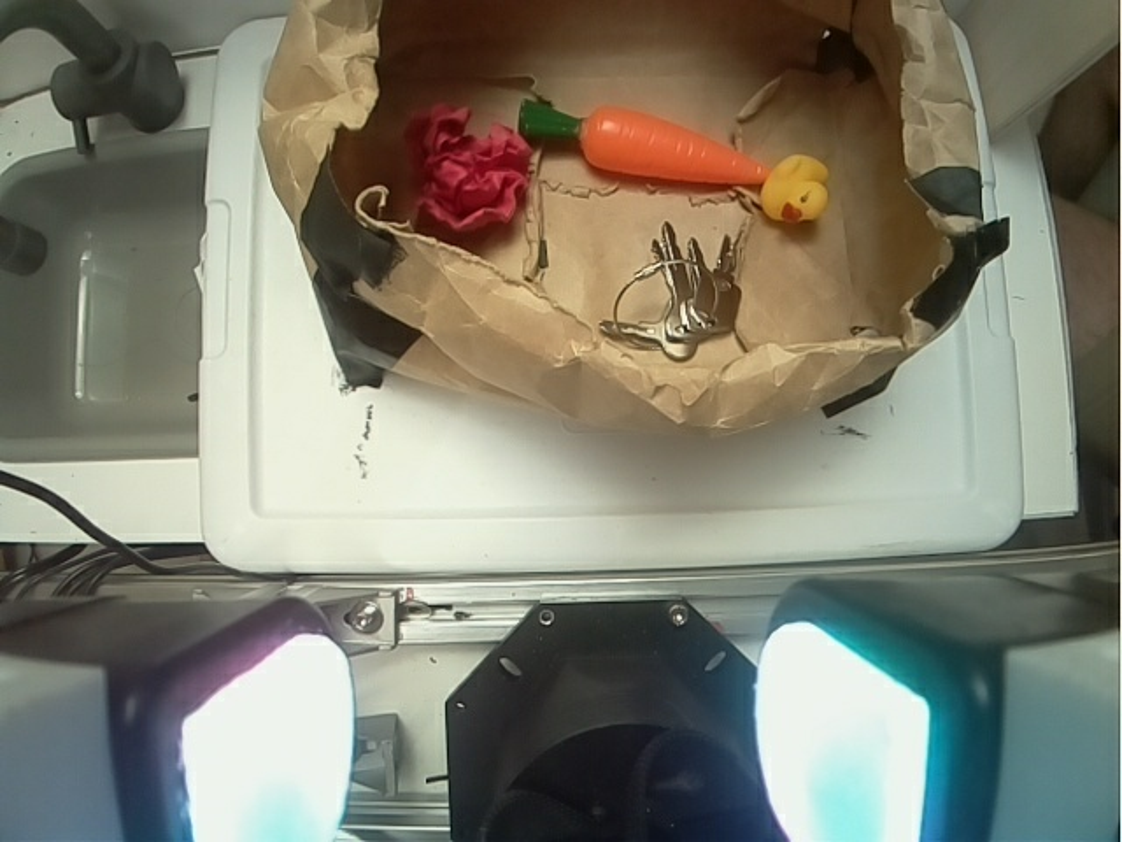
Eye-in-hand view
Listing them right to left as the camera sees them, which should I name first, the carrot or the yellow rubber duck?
the yellow rubber duck
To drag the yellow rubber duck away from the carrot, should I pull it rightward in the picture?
yes
